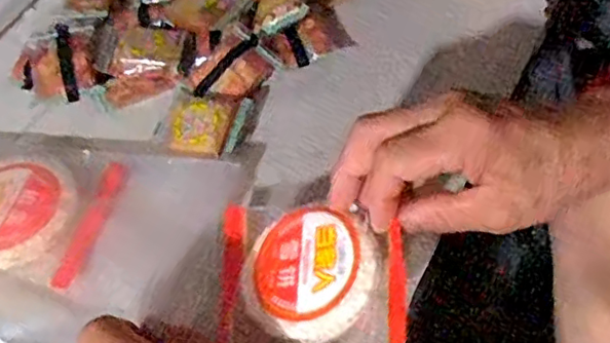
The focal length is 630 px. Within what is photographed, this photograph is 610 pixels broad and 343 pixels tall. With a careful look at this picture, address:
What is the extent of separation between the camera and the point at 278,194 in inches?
15.91

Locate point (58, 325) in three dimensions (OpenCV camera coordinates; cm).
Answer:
(-13.9, 8.7, 35.5)

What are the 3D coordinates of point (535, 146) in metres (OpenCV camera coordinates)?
(0.105, -0.011, 0.288)

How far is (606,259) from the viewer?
396 mm

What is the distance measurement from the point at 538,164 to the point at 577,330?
210 millimetres

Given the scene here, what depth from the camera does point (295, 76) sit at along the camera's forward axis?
44.5 cm

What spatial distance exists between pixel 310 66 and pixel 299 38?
0.027m

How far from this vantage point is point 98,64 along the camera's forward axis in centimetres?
45.2

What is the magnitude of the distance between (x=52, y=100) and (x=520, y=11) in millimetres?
356

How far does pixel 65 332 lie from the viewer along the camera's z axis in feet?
1.154

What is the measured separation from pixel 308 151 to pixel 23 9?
11.49 inches

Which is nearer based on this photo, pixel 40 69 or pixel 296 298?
pixel 296 298

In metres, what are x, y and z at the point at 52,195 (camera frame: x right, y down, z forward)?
(-0.157, 0.015, 0.393)

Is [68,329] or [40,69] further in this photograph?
[40,69]

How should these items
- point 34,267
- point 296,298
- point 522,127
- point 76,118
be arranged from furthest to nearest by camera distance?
point 76,118 > point 34,267 > point 296,298 > point 522,127

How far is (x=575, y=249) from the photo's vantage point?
0.411m

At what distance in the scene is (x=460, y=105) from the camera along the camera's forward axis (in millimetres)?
293

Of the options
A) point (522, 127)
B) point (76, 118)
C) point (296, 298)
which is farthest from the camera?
point (76, 118)

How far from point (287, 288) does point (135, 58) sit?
0.213 metres

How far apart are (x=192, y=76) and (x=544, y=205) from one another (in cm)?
25.8

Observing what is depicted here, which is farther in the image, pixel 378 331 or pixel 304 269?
pixel 304 269

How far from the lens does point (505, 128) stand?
0.941ft

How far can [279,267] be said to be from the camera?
34.0 centimetres
